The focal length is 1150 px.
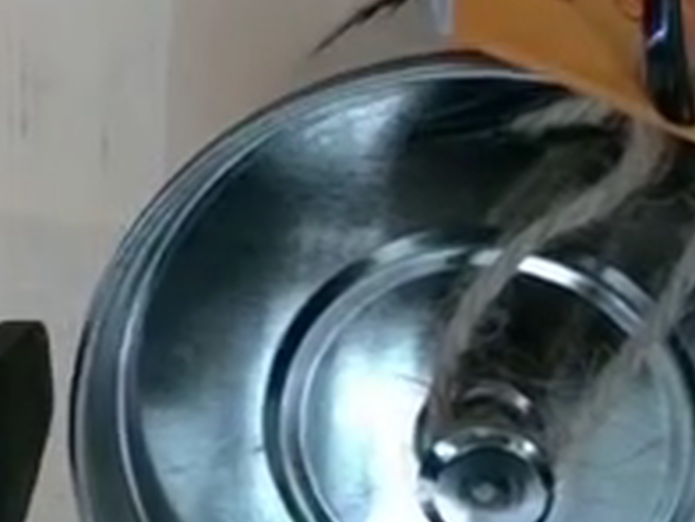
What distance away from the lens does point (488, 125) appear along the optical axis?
0.309 ft

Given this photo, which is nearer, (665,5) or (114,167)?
(665,5)

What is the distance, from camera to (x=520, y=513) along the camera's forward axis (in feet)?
0.335

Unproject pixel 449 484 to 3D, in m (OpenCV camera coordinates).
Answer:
(0.009, 0.020, 0.102)

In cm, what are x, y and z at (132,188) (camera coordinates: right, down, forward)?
(-3.6, -1.2, 19.2)

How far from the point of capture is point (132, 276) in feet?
0.334

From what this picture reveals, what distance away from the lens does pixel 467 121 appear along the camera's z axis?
94 mm

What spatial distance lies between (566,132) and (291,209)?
0.95 inches

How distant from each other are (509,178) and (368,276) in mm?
15

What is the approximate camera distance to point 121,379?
0.106m

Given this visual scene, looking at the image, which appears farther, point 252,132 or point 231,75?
point 231,75

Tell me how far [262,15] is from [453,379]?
0.097m

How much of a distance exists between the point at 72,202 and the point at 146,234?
0.326 ft

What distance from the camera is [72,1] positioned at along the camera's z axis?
7.23 inches

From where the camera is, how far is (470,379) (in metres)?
0.101

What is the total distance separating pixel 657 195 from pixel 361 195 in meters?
0.025

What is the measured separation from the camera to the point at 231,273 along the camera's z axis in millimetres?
101

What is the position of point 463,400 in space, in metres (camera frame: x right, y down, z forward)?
(0.010, 0.012, 0.101)

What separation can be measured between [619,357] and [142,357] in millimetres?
42

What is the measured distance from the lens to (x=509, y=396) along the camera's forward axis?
0.327 feet
